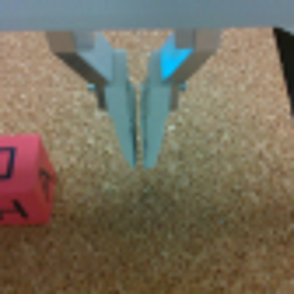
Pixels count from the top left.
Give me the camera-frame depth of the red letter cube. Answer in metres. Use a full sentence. The depth of the red letter cube is 0.183 m.
